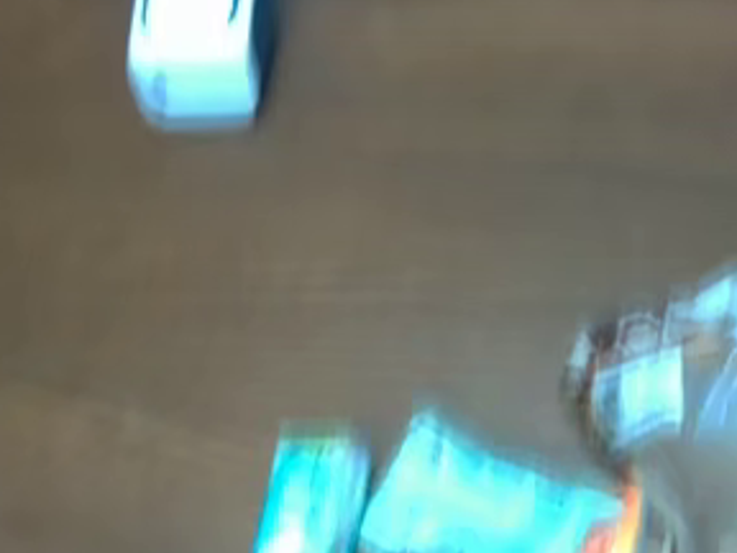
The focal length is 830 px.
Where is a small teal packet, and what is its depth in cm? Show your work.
Pixel: (321, 456)
Edges: (266, 504), (356, 524)
Size in pixels = √((356 − 266)² + (524 − 504)²) = 92 px
Physical size ≈ 4.9 cm
Distance = focal length × physical size / size in pixels = 830 × 4.9 / 92 = 44.2 cm
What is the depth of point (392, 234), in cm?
53.6
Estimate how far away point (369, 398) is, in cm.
48.6
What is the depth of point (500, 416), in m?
0.464
